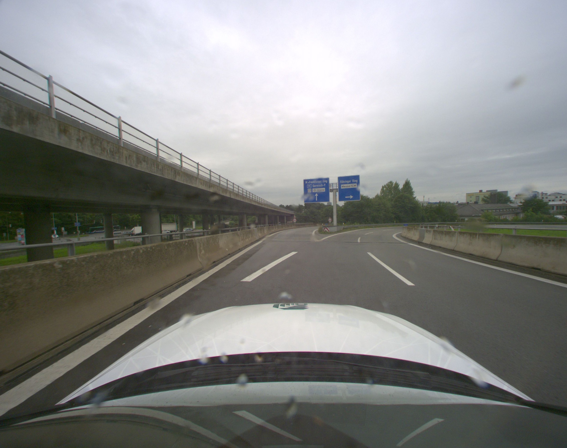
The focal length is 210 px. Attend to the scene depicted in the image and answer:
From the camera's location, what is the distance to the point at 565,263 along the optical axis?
5785 millimetres

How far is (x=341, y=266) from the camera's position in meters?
7.37

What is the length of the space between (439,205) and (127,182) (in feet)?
253

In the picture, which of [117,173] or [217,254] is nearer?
[217,254]

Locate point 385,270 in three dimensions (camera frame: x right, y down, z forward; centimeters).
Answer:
(306, 149, 665)

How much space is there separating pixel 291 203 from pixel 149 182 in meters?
28.6

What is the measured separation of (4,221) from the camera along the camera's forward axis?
79.5 metres

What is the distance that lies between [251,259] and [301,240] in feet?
34.5

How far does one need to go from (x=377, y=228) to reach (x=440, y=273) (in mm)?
41005

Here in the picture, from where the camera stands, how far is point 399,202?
5900cm

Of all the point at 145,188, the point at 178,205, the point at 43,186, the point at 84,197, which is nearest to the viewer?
the point at 43,186

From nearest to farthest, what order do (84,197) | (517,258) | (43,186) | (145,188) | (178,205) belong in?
(517,258) → (43,186) → (84,197) → (145,188) → (178,205)

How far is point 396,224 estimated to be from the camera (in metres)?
55.2

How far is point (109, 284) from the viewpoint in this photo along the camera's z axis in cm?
356

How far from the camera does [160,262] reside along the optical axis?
4.97m

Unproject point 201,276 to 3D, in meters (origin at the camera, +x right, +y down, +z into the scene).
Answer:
(-2.54, 1.57, 6.26)

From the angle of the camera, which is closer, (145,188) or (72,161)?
(72,161)

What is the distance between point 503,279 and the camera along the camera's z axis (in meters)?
5.58

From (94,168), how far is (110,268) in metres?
7.70

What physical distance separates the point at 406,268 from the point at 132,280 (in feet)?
24.7

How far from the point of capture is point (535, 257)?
261 inches

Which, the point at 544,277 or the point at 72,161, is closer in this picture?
the point at 544,277

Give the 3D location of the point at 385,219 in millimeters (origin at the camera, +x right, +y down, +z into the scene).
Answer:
(25770, -726, 55752)
